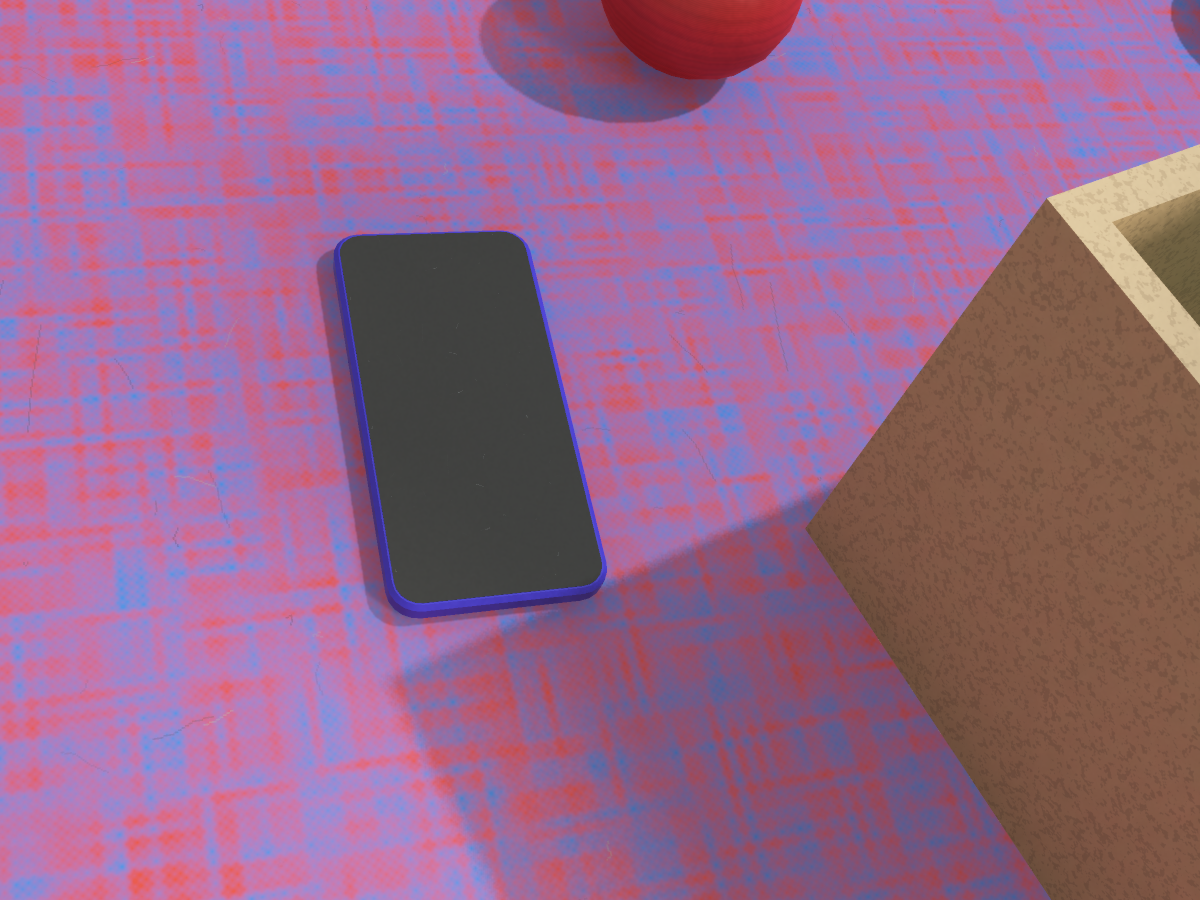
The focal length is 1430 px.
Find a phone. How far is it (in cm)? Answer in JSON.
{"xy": [464, 425], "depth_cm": 46.5}
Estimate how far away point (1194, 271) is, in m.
0.418
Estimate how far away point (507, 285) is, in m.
0.499
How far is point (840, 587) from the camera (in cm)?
47.5
